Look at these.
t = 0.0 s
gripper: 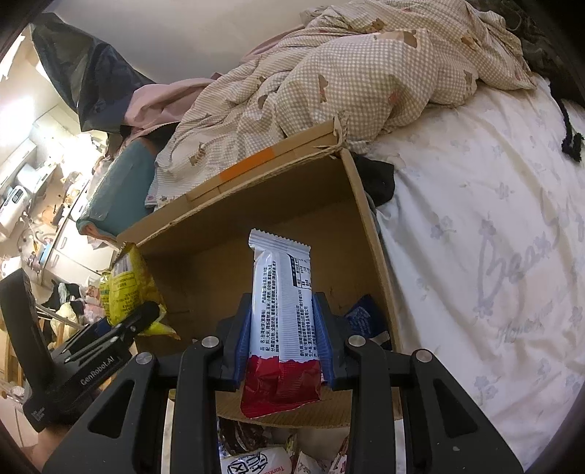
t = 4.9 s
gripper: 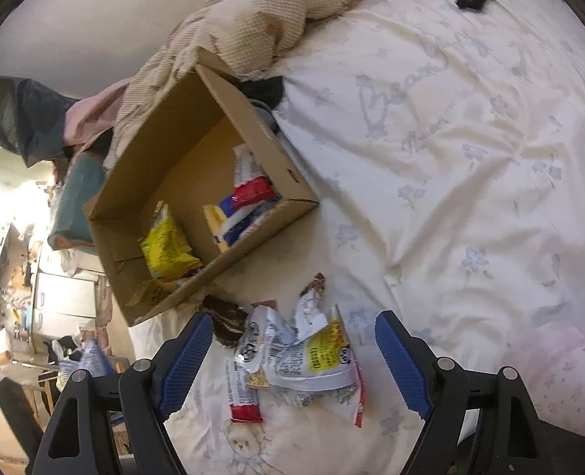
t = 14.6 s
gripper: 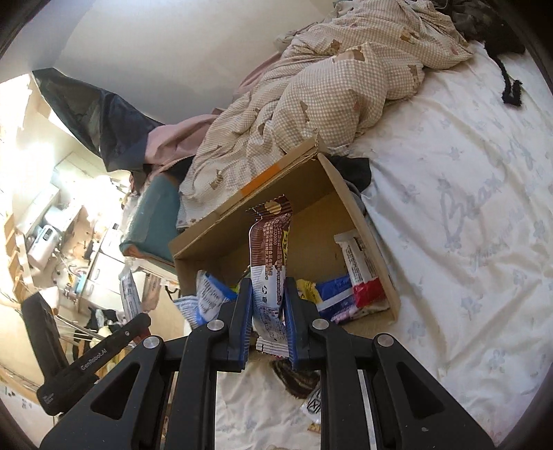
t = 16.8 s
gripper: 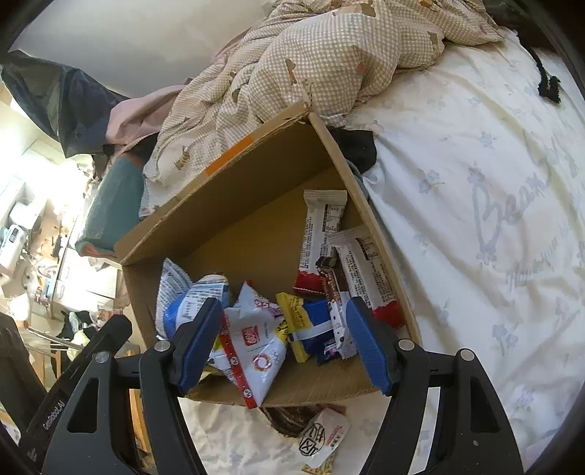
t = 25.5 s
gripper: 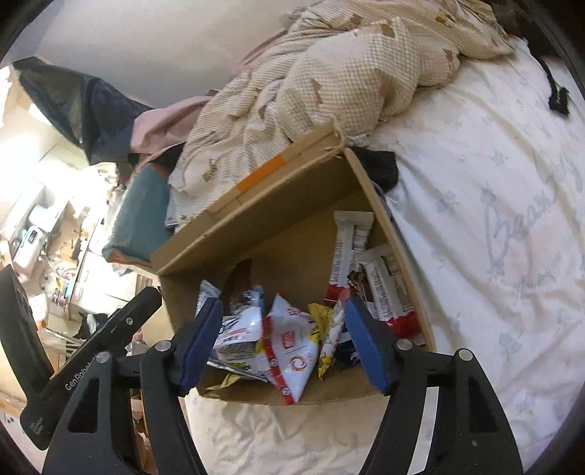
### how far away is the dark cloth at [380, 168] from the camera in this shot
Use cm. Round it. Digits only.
28

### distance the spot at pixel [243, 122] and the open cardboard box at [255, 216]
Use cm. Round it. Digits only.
43

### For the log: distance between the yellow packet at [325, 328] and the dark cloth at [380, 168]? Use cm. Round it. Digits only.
22

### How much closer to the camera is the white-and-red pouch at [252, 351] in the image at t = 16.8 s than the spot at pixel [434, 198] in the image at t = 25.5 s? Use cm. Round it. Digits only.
5

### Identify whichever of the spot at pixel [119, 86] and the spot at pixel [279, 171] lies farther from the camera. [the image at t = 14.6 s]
spot at pixel [119, 86]

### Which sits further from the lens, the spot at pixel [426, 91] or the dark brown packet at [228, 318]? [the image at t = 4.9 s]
dark brown packet at [228, 318]

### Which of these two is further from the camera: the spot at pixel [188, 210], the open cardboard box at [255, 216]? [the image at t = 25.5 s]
spot at pixel [188, 210]

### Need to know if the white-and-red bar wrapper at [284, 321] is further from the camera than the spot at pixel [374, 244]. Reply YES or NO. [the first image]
NO

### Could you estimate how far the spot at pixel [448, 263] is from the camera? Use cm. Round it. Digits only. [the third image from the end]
18

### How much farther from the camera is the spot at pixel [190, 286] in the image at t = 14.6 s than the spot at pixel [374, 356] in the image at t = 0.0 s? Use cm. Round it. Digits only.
26

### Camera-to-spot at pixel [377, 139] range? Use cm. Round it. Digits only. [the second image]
22

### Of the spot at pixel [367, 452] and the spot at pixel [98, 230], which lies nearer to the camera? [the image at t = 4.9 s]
spot at pixel [367, 452]

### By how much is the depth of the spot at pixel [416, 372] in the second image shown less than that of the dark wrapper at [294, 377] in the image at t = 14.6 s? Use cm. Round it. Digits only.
18

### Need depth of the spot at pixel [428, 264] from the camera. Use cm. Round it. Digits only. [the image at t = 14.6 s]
20

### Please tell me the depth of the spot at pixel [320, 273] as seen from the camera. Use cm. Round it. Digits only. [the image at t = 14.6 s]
29

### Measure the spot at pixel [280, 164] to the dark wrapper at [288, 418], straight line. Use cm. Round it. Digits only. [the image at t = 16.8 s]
26

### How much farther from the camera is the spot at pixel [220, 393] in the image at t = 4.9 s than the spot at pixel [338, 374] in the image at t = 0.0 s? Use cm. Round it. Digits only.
19

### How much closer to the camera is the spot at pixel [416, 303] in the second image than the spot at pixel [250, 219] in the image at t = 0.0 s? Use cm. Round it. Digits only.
5

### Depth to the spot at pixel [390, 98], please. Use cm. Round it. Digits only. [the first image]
24

